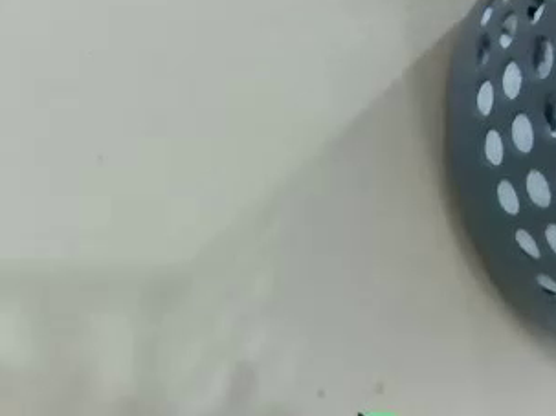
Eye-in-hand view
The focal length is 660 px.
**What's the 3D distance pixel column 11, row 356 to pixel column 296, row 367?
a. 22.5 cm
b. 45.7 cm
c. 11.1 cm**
c

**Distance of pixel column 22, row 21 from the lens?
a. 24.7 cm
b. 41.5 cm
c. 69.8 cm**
a

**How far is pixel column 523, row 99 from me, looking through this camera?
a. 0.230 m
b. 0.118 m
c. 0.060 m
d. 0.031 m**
a

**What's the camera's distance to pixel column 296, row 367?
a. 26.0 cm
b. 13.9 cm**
a

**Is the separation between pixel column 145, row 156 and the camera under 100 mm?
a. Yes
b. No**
b

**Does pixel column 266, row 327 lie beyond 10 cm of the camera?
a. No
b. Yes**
b

